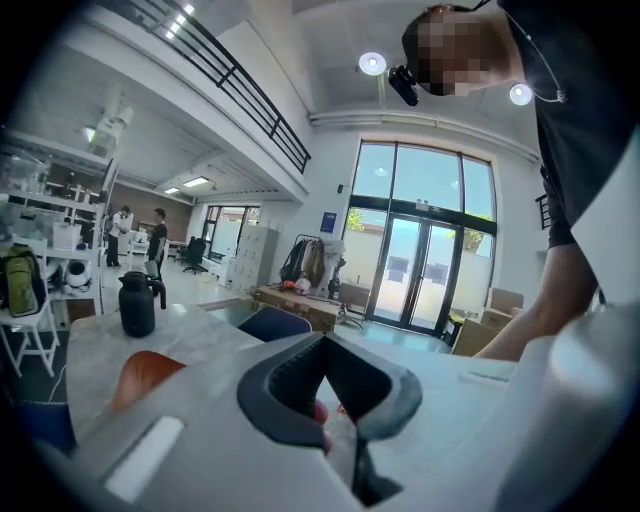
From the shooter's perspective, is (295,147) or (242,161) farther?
(295,147)

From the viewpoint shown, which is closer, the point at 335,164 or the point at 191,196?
the point at 335,164

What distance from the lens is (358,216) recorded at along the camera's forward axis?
10.756 feet

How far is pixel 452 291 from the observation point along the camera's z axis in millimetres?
2535

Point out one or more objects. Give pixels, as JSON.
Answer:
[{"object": "black kettle", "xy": [136, 304]}, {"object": "brown rounded container", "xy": [141, 374]}]

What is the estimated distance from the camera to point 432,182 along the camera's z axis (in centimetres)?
276.3

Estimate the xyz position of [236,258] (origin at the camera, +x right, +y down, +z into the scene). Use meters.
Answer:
(-2.158, 0.006, 3.545)

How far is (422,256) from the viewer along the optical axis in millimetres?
2839

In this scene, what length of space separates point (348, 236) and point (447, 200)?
2.406 m

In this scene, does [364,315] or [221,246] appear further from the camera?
[221,246]

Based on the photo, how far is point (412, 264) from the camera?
9.516ft

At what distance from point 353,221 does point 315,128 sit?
2.999 m

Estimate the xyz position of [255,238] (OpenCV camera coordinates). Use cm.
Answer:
(-155.1, -46.5, 336.9)

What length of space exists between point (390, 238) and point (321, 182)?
205.0 centimetres

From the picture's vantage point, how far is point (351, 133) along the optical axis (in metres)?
3.191

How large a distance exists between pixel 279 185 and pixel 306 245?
4.266ft

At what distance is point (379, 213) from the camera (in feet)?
10.283

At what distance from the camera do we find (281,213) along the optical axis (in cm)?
369.5
